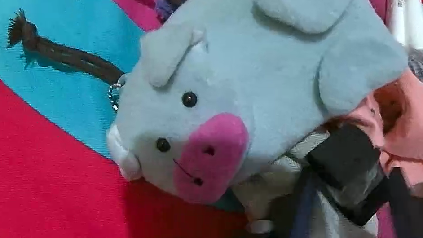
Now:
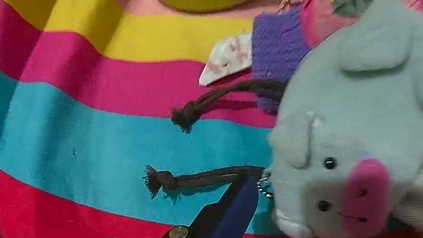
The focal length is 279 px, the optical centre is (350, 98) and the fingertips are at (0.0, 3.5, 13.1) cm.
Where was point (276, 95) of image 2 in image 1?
[176, 4]
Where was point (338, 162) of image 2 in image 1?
[199, 102]
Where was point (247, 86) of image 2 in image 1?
out of view
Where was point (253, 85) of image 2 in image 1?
out of view
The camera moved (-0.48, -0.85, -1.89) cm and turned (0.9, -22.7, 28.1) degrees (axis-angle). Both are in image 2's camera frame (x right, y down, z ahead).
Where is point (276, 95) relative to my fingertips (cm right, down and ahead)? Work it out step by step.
In image 1: (176, 4)
Lens distortion: noticeable, but triangulation still works here
With the camera's turn undone = (176, 4) rotated by (-0.9, 22.7, -28.1) degrees = (284, 77)
Disparity in y = 77 - 95 = -18 px
Pixels from centre = 77 - 98 = -21 px
Depth = (focal length * move down - pixels from centre * move ahead) / disparity = (279 * (-0.85) - (-21) * (-1.89)) / (-18) = (-237.15 - 39.69) / (-18) = -276.84 / (-18) = 15.4 cm
Right of the camera = (x - centre x) * depth / focal length = (276 - 350) * 15.4 / 279 = -4.1 cm
Down from the camera = (y - centre y) * depth / focal length = (95 - 98) * 15.4 / 279 = -0.2 cm
Offset = (right, down, depth) - fingertips = (-4.1, -0.2, 15.4) - (0.0, 3.5, 13.1) = (-4.1, -3.7, 2.3) cm
Between the fingers? no
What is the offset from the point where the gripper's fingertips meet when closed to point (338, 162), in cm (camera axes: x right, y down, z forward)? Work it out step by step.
In image 1: (199, 102)
Lens distortion: too large to triangulate
Estimated depth: about 11.4 cm
Right of the camera = (x - centre x) * depth / focal length = (338 - 350) * 11.4 / 279 = -0.5 cm
Down from the camera = (y - centre y) * depth / focal length = (162 - 98) * 11.4 / 279 = 2.6 cm
Offset = (right, down, depth) - fingertips = (-0.5, 2.6, 11.4) - (0.0, 3.5, 13.1) = (-0.5, -0.9, -1.7) cm
Between the fingers? maybe
